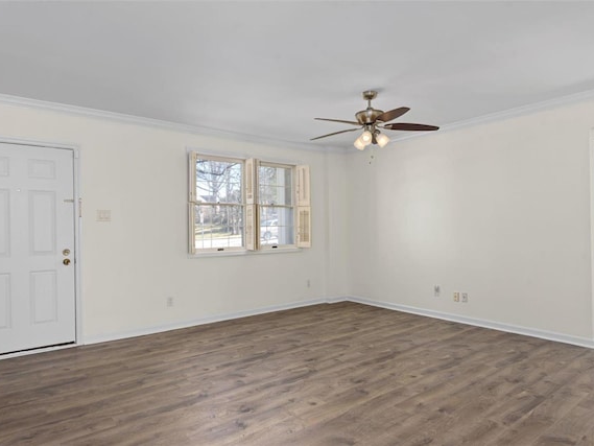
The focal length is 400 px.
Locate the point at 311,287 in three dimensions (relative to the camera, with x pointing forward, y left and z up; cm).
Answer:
(644, -24, -105)

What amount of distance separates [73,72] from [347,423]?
139 inches

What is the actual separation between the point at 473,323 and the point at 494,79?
2959 millimetres

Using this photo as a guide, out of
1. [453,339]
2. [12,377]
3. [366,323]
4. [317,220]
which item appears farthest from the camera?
[317,220]

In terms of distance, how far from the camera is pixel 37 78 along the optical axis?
356cm

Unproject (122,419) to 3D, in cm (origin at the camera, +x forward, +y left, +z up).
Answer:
(269, 117, -132)

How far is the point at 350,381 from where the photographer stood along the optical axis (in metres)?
3.25

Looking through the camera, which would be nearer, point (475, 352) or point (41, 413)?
point (41, 413)

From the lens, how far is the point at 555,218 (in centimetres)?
427

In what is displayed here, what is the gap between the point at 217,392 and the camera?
3109 millimetres

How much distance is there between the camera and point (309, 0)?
7.69 feet

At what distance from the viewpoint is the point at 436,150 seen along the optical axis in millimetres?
5405

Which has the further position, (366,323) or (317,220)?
(317,220)

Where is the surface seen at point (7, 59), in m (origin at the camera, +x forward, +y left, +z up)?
(3.14, 2.26, 1.28)

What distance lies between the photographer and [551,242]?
14.1 feet

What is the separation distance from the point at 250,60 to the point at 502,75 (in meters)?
2.24

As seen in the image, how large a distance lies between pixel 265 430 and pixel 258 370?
3.46ft

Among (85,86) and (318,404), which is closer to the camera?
(318,404)

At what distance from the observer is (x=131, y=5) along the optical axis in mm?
2395

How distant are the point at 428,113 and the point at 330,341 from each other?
2.88 metres

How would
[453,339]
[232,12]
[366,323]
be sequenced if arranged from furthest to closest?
[366,323] > [453,339] > [232,12]

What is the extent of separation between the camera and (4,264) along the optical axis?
4042 mm

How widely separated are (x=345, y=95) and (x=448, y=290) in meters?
2.97
